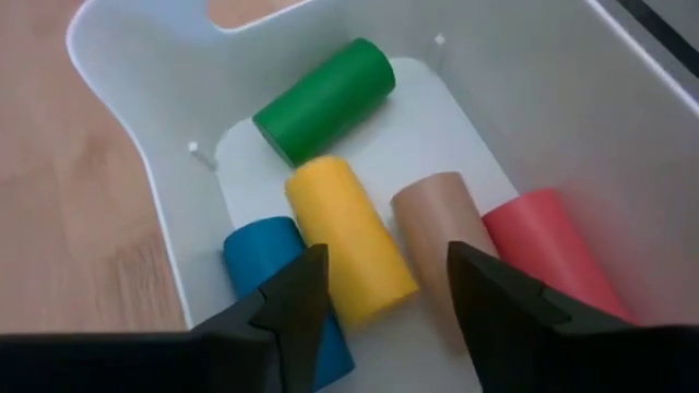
Input: What's the camera depth reading for the spot at pixel x=141, y=121 (millimeters)?
Output: 120 millimetres.
Input: For the log: distance between the spot at pixel x=241, y=234 and the spot at pixel x=409, y=304 (millimeters)?
Output: 71 millimetres.
Input: Tell me how far into the scene the spot at pixel x=478, y=335 sits, measured from the camera. I need it in millimeters.
Output: 82 millimetres.
